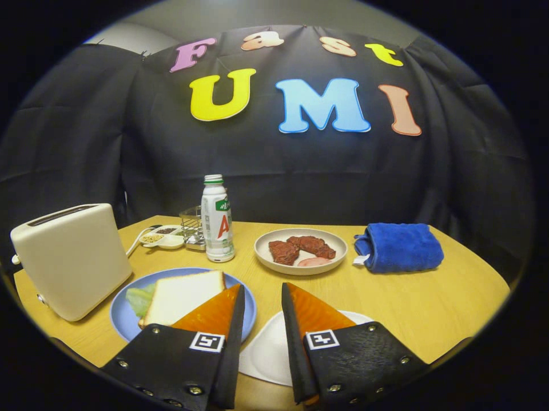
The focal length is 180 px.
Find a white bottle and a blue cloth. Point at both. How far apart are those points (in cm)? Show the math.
White bottle: at (215, 203), depth: about 35.3 cm
Blue cloth: at (401, 246), depth: about 27.0 cm
Offset in the image plane: about 37.1 cm
Depth offset = 35.3 - 27.0 = 8.3 cm
Distance = sqrt(offset in the image plane^2 + depth offset^2) = sqrt(37.1^2 + 8.3^2) = 38.0 cm
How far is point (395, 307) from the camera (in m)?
0.179
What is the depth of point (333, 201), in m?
0.633
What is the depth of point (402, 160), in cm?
53.3
